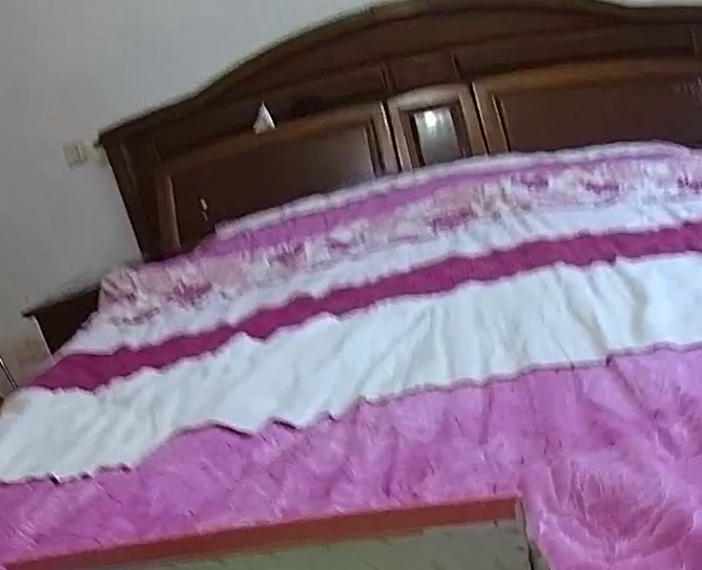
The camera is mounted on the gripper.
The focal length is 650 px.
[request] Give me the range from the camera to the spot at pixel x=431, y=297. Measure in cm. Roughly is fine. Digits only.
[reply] 79
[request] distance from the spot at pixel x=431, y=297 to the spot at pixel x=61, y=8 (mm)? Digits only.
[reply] 1852
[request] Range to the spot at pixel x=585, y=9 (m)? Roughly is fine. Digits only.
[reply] 1.73
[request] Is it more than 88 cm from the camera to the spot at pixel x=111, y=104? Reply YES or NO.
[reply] YES
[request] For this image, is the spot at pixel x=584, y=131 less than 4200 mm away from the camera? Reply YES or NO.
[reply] YES
